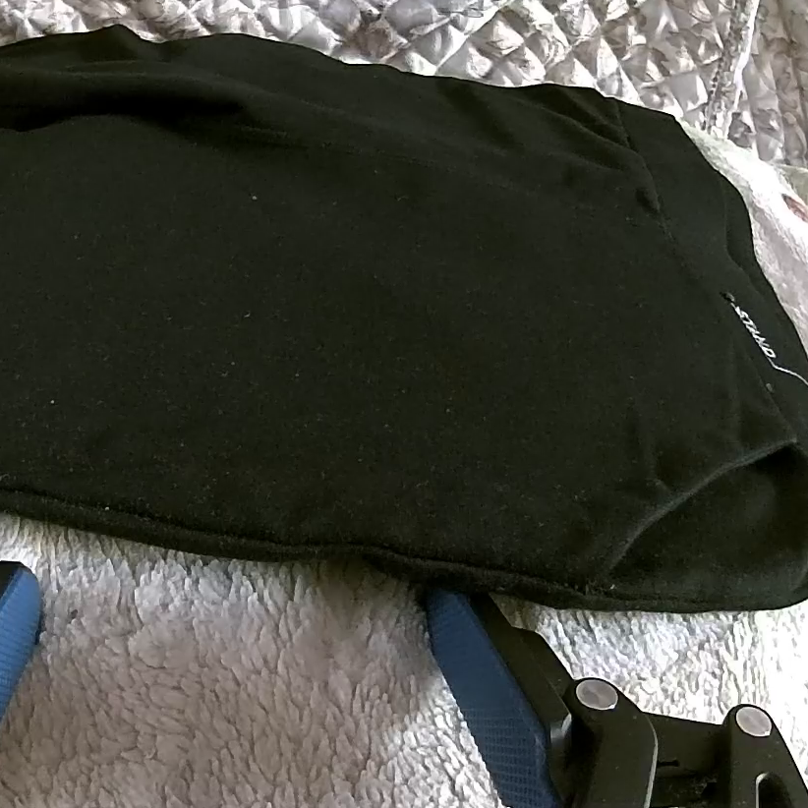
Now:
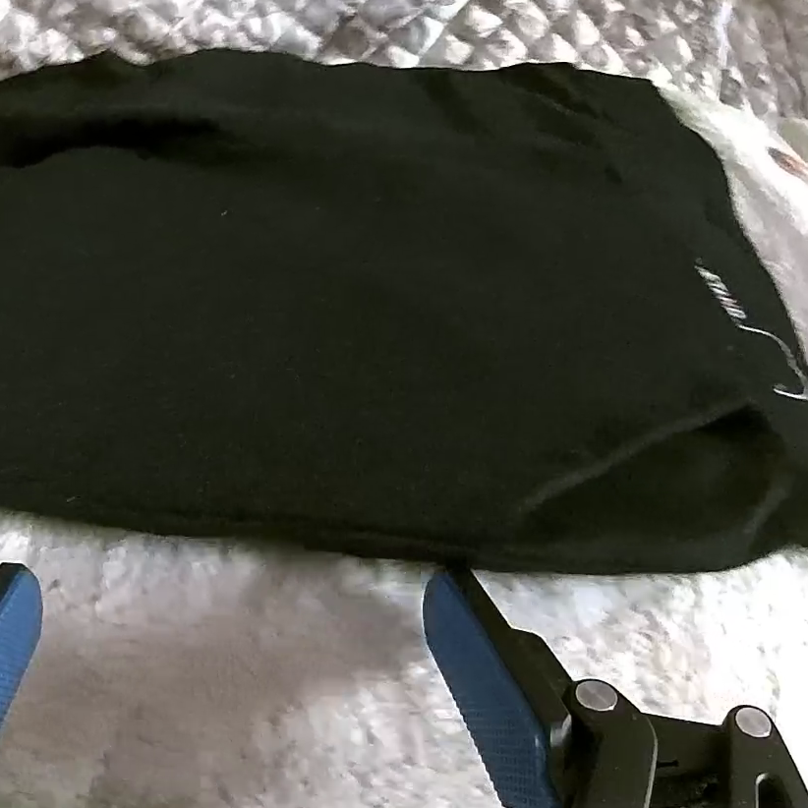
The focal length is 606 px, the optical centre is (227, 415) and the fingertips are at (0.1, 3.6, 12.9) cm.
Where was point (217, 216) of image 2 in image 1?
[228, 202]
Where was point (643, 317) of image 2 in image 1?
[687, 347]
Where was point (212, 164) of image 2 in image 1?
[227, 147]
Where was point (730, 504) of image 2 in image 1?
[777, 542]
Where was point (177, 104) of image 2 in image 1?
[197, 81]
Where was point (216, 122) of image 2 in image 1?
[239, 101]
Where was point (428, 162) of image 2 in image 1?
[455, 168]
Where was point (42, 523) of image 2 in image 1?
[44, 532]
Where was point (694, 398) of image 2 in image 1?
[743, 434]
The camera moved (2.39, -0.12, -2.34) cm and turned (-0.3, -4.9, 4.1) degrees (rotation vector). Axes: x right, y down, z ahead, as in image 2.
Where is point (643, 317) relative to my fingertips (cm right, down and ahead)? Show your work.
Match in image 1: (687, 347)
Lens distortion: too large to triangulate
Estimated depth: about 16.2 cm
Right of the camera: about 13.6 cm
Down from the camera: about -3.2 cm
From the fingertips = (right, down, depth) - fingertips = (13.6, -3.2, 16.2) - (0.1, 3.6, 12.9) = (13.5, -6.8, 3.3) cm
Would closing now pinch that exact spot? no
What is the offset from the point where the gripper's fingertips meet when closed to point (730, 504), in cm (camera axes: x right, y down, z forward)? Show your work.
Match in image 1: (777, 542)
Lens distortion: too large to triangulate
Estimated depth: about 11.5 cm
Right of the camera: about 13.0 cm
Down from the camera: about 2.3 cm
From the fingertips = (right, down, depth) - fingertips = (13.0, 2.3, 11.5) - (0.1, 3.6, 12.9) = (12.9, -1.3, -1.4) cm
Would closing now pinch that exact spot? no
